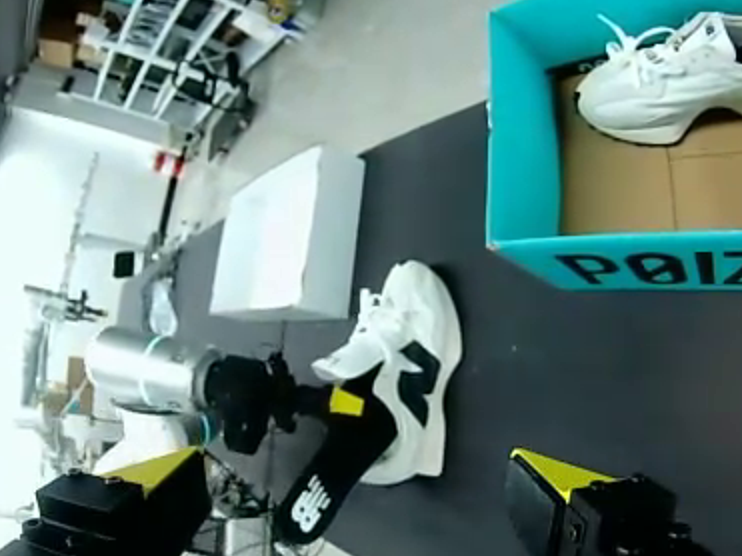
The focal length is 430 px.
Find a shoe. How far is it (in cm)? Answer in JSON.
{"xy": [407, 335], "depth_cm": 51.1}
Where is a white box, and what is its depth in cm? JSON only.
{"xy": [287, 255], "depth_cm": 88.2}
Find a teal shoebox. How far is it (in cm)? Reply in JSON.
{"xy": [665, 215], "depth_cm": 34.5}
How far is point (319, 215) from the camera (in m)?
0.668
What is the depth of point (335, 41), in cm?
257.1
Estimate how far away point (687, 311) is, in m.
0.322
